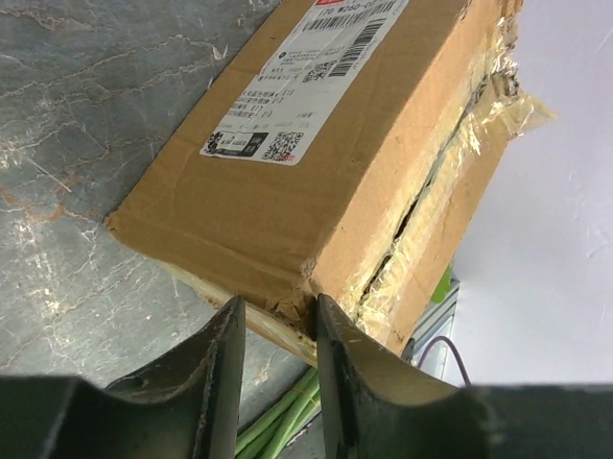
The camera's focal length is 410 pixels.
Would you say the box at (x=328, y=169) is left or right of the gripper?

Right.

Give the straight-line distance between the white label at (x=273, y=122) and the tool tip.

~9.1 cm.

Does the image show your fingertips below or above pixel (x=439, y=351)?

Above.

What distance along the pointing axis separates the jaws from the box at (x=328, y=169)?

~4.4 cm.

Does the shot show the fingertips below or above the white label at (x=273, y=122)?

Below.

